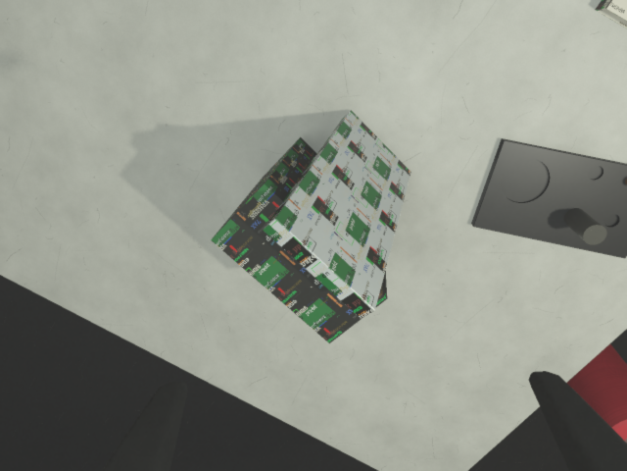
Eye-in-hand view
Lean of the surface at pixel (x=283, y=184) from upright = 0 degrees
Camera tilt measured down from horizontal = 65 degrees
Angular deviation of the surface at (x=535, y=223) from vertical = 90 degrees
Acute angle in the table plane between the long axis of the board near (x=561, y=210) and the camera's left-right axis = 10 degrees
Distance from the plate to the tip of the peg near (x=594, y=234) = 2 inches
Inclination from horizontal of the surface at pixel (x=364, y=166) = 76 degrees
